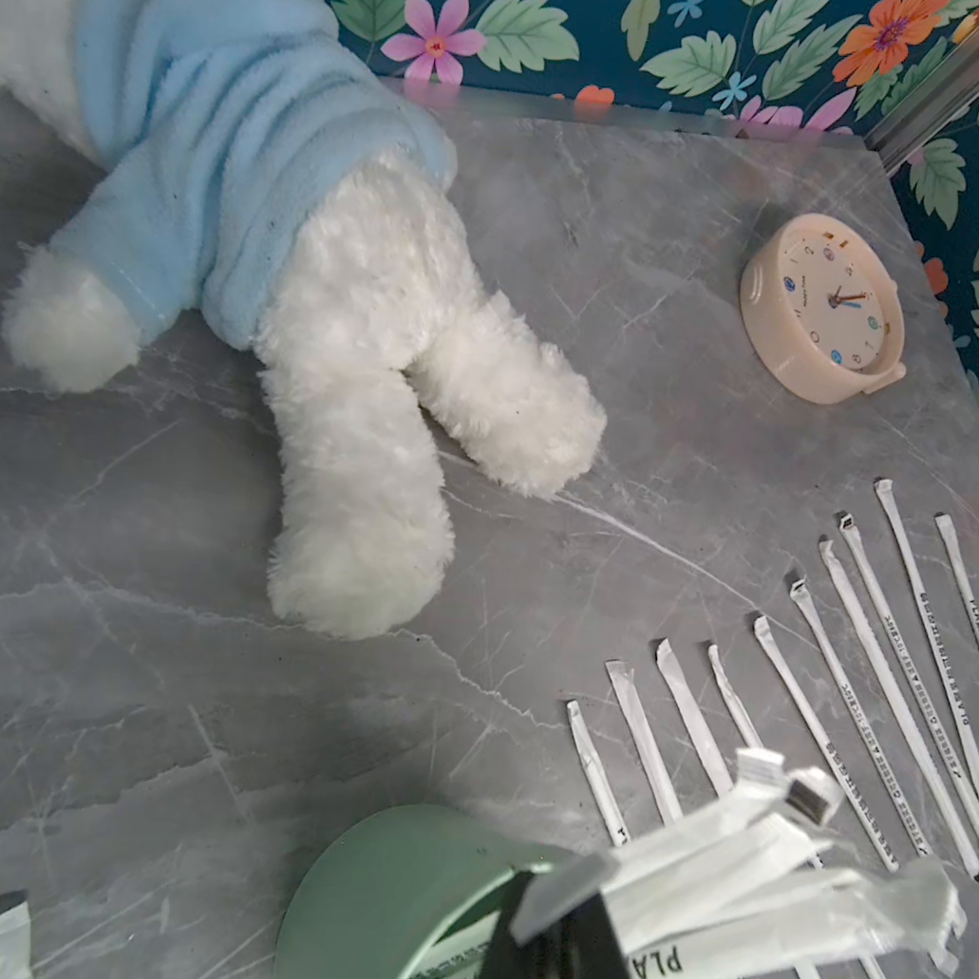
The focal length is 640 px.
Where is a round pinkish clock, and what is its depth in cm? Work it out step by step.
Location: (822, 304)
Edge pixels: (775, 232), (869, 393)
Size in the image = √((869 - 775)² + (393 - 232)²) = 186 px
True size ≈ 12.4 cm
Distance from the camera = focal length · true size / size in the image = 640 · 12.4 / 186 = 42.7 cm
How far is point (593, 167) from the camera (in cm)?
43.0
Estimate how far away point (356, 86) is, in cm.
23.6
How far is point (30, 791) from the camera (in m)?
0.229
